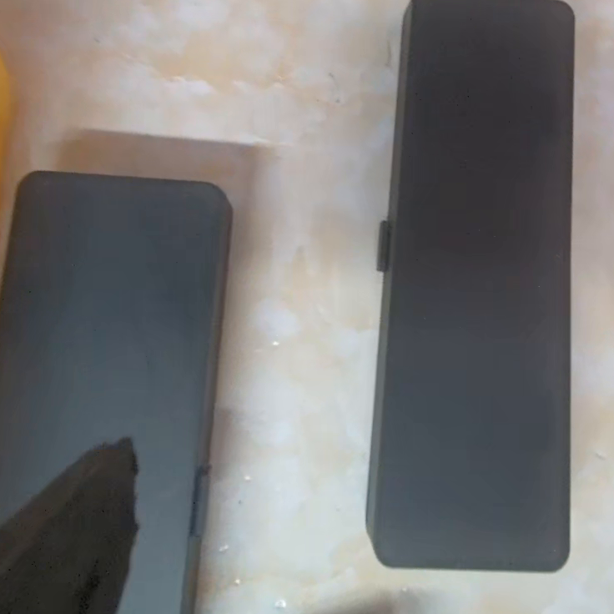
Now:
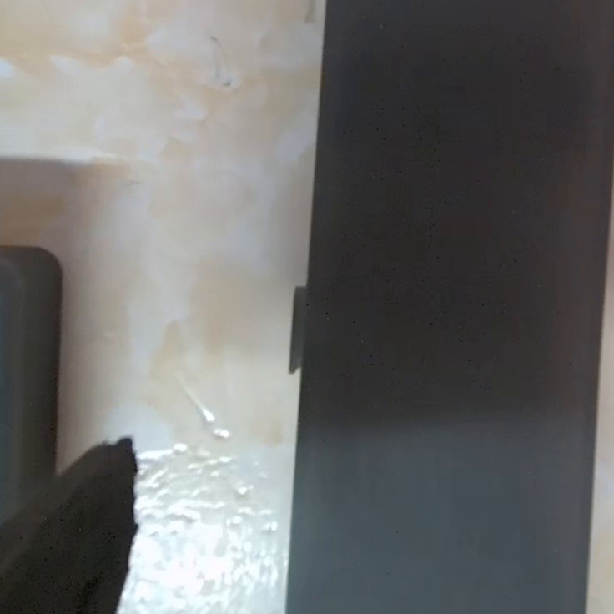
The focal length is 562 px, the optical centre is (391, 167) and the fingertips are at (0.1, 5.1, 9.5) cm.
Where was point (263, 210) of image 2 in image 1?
[358, 178]
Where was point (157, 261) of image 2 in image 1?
[291, 208]
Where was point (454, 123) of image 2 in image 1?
[480, 119]
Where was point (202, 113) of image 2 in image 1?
[322, 117]
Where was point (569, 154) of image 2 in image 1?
[546, 138]
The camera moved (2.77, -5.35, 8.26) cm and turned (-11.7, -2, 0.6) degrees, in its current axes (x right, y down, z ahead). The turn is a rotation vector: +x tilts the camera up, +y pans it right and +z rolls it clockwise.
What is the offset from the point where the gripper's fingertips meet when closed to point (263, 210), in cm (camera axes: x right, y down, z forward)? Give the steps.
In image 1: (358, 178)
Lens distortion: small
Without the rotation = (358, 178) rotated by (11.7, 2, -0.6) degrees = (377, 62)
Parallax in y = 62 - 210 = -148 px
Pixels from centre = 62 - 167 = -105 px
Depth = (focal length × move down - pixels from centre × move ahead) / parallax = (562 × (-5.35) - (-105) × 8.26) / (-148) = (-3006.7 - (-867.3)) / (-148) = -2139.4 / (-148) = 14.5 cm
Right of the camera = (x - centre x) × depth / focal length = (263 - 391) × 14.5 / 562 = -3.3 cm
Down from the camera = (y - centre y) × depth / focal length = (210 - 167) × 14.5 / 562 = 1.1 cm
From the fingertips = (right, down, depth) - fingertips = (-3.3, 1.1, 14.5) - (0.1, 5.1, 9.5) = (-3.4, -4.0, 5.0) cm
Between the fingers? no
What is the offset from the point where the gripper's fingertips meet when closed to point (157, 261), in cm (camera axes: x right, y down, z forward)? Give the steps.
In image 1: (291, 208)
Lens distortion: small
Without the rotation = (291, 208) rotated by (11.7, 2, -0.6) degrees = (310, 94)
Parallax in y = 94 - 261 = -167 px
Pixels from centre = 94 - 167 = -73 px
Depth = (focal length × move down - pixels from centre × move ahead) / parallax = (562 × (-5.35) - (-73) × 8.26) / (-167) = (-3006.7 - (-602.98)) / (-167) = -2403.72 / (-167) = 14.4 cm
Right of the camera ≈ -6.0 cm
Down from the camera ≈ 2.2 cm
From the fingertips = (right, down, depth) - fingertips = (-6.0, 2.2, 14.4) - (0.1, 5.1, 9.5) = (-6.1, -2.9, 4.9) cm
Between the fingers? no
